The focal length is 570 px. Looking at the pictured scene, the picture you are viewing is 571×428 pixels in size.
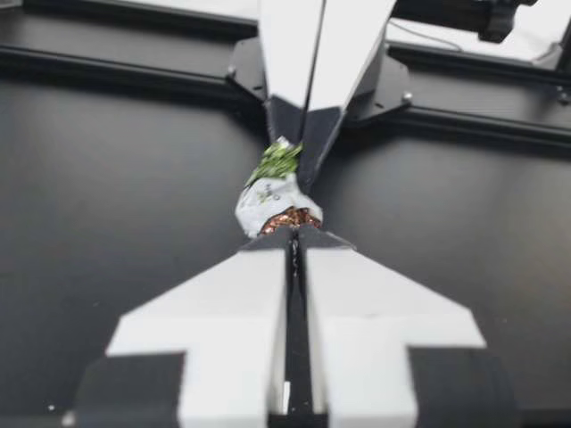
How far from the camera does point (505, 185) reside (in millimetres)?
540

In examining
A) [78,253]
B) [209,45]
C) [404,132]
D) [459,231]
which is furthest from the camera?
[209,45]

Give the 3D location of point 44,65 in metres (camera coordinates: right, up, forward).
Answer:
(-0.274, 0.155, 0.602)

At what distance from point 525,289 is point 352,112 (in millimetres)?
240

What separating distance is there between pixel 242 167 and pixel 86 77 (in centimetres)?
22.2

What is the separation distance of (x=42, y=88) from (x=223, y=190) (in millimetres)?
243

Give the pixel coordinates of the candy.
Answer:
(275,201)

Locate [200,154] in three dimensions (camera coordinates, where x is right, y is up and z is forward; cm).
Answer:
(-9.5, 5.2, 52.3)

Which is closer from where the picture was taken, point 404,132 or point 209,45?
point 404,132

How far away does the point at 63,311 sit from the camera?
371mm

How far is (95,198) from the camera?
459mm

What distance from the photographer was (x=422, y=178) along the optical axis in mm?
533

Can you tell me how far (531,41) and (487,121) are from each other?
0.23 metres

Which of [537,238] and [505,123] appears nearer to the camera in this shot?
[537,238]

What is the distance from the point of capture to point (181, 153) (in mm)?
519

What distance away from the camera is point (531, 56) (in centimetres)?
75.6

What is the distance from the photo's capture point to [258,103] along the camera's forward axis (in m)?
0.58

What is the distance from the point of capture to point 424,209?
1.629ft
